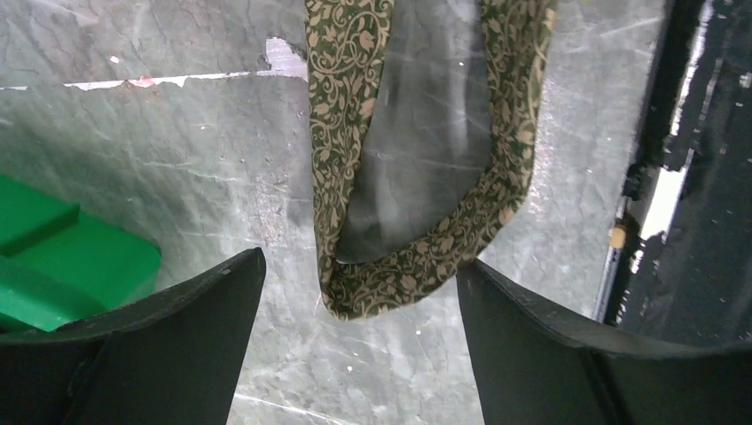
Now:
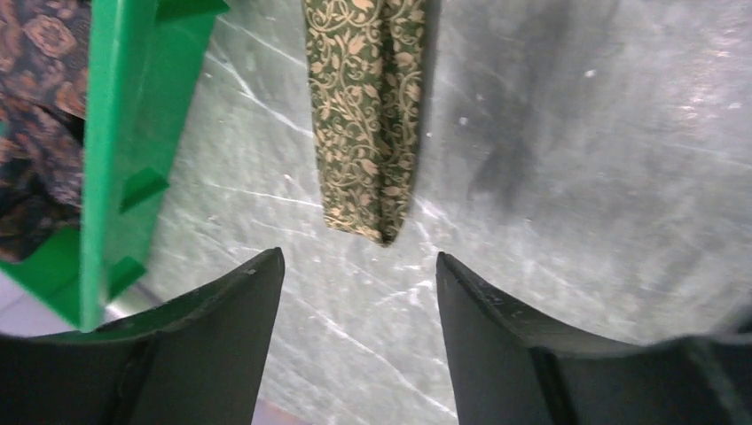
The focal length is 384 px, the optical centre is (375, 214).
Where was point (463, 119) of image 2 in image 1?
[348, 368]
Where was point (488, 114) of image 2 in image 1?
[364, 362]
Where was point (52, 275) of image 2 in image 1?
out of view
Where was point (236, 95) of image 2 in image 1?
hidden
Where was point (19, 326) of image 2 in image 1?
out of view
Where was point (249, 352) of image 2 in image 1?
on the gripper
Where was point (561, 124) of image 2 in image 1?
[413, 360]
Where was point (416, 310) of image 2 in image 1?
out of view
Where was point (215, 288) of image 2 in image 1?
on the gripper
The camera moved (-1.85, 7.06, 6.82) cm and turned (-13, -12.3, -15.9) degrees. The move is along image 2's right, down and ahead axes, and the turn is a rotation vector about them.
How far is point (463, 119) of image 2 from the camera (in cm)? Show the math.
In image 1: (348, 368)
Lens distortion: small
Corrected for the turn = (348, 368) rotated by (13, 12.3, 15.9) degrees = (402, 273)
Shift in y = 273 - 119 = 154 px
Pixels from centre = 273 - 214 = 59 px
Depth = (focal length * move down - pixels from centre * move ahead) / shift = (384 * 7.06 - 59 * 6.82) / 154 = (2711.04 - 402.38) / 154 = 2308.66 / 154 = 15.0 cm
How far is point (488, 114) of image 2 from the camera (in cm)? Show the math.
In image 1: (364, 362)
Lens distortion: small
Corrected for the turn = (364, 362) rotated by (13, 12.3, 15.9) degrees = (418, 273)
Shift in y = 273 - 114 = 159 px
Pixels from centre = 273 - 214 = 59 px
Depth = (focal length * move down - pixels from centre * move ahead) / shift = (384 * 7.06 - 59 * 6.82) / 159 = (2711.04 - 402.38) / 159 = 2308.66 / 159 = 14.5 cm
